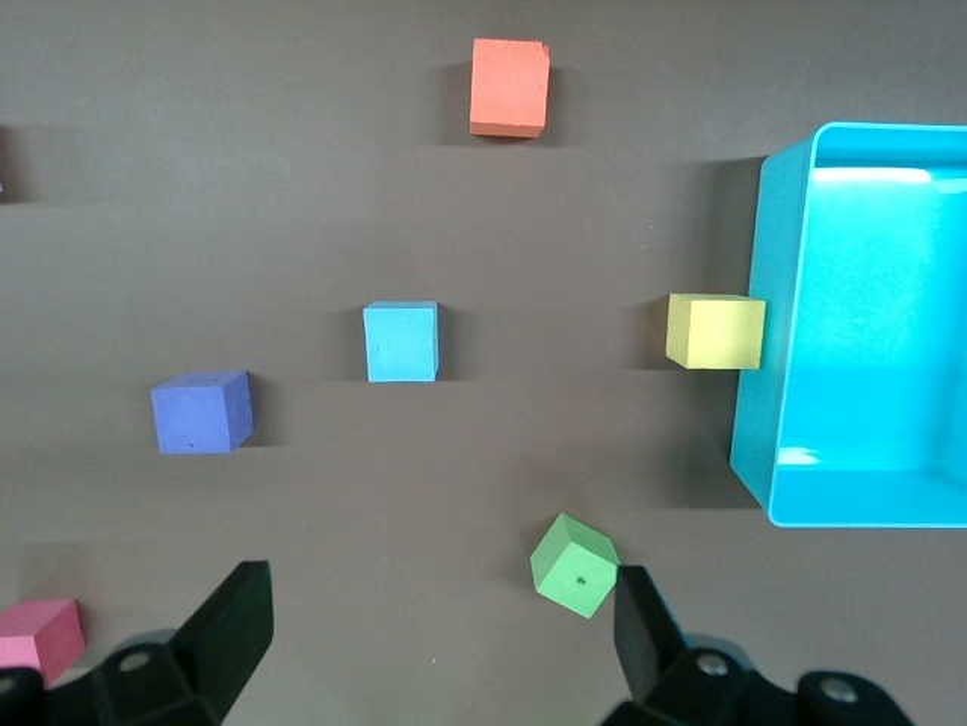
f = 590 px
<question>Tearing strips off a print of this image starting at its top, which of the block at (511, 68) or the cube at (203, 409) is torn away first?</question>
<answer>The block.</answer>
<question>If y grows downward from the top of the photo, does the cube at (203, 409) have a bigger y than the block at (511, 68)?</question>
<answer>Yes.</answer>
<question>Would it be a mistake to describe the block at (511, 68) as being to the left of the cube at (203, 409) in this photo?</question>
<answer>Yes.</answer>
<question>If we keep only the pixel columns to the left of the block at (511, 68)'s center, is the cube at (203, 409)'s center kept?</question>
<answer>Yes.</answer>
